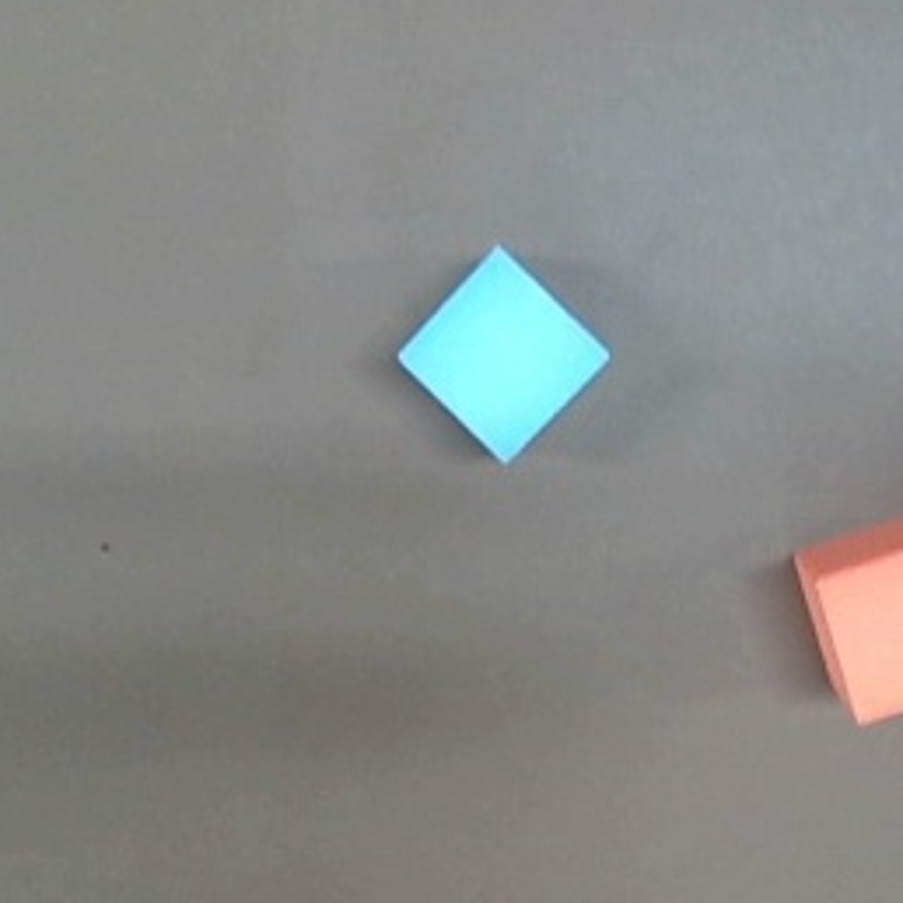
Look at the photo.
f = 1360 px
In image pixels, stepping by dx = x of the neighbour cube at column 897, row 614 minus x of the blue cube at column 502, row 351 moves you which way, left or right?
A. left B. right
=> B.
To set a cup at the far left of the pair in the image, next to which object should it go, the neighbour cube at column 897, row 614 or the blue cube at column 502, row 351?
A. the blue cube B. the neighbour cube
=> A.
